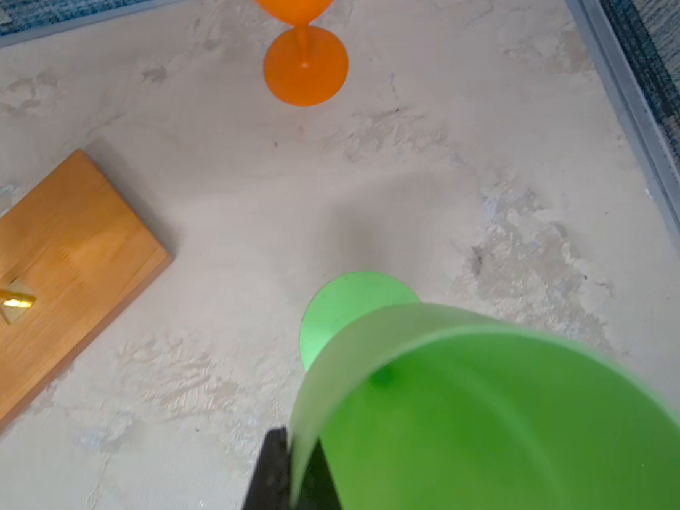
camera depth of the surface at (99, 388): 30.4 centimeters
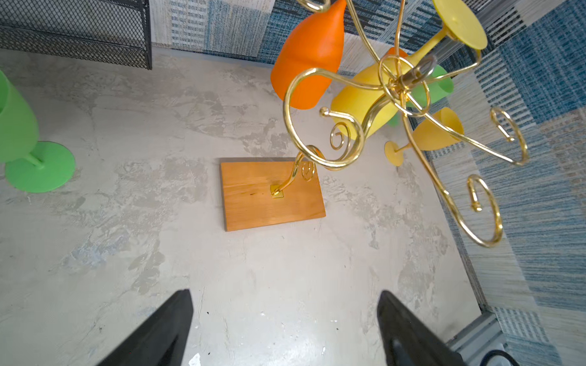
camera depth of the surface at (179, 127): 41.2 centimeters
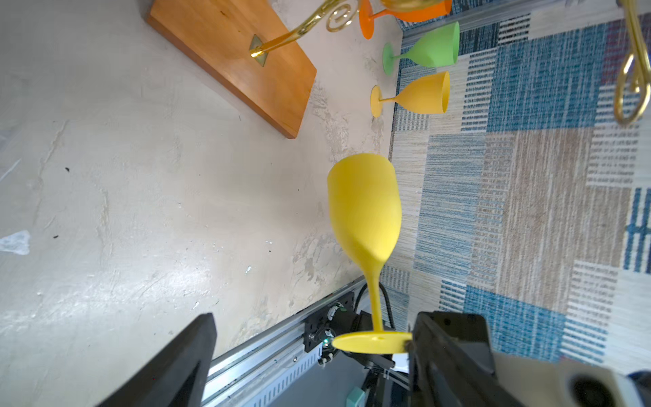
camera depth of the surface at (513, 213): 58.1 centimeters
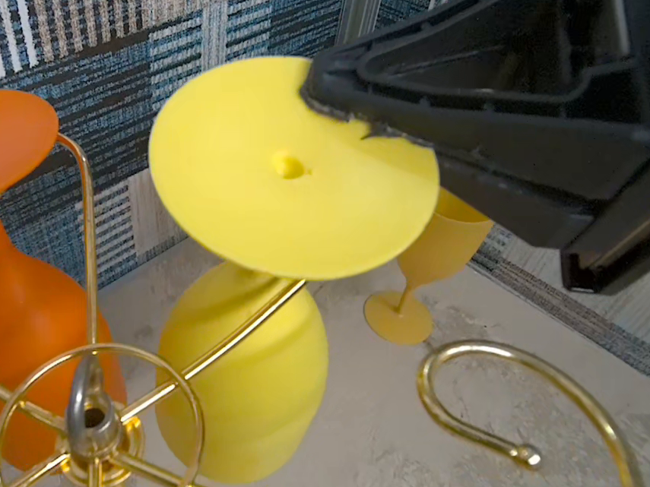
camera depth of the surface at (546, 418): 56.8 centimeters
